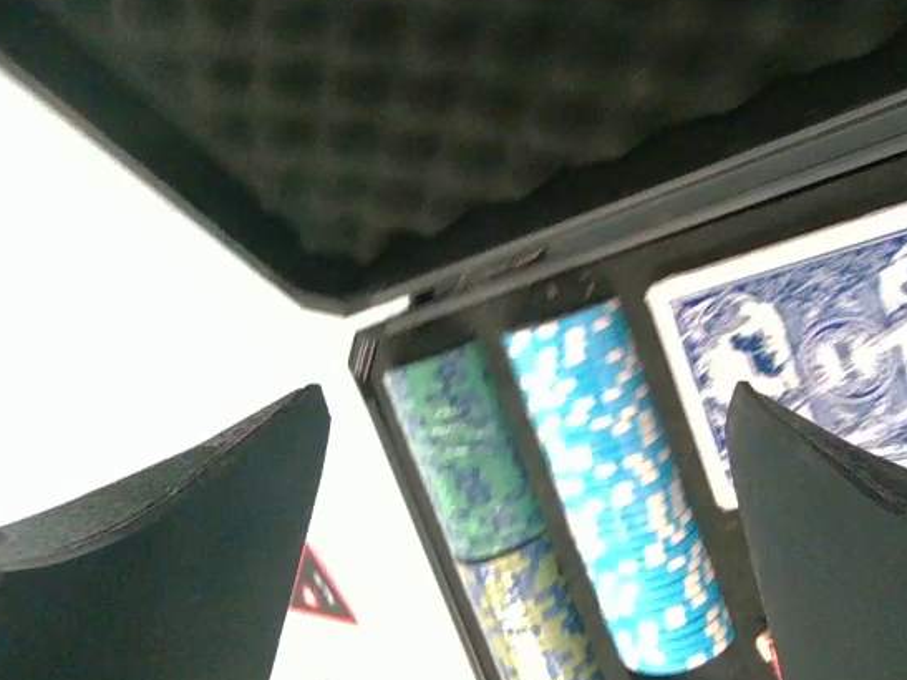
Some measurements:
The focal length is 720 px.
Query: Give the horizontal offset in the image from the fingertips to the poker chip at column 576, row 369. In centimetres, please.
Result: 1.4 cm to the right.
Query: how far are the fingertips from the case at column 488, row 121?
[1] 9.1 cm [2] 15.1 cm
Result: [1] 9.1 cm
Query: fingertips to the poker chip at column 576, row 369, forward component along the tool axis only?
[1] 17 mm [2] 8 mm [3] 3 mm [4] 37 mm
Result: [4] 37 mm
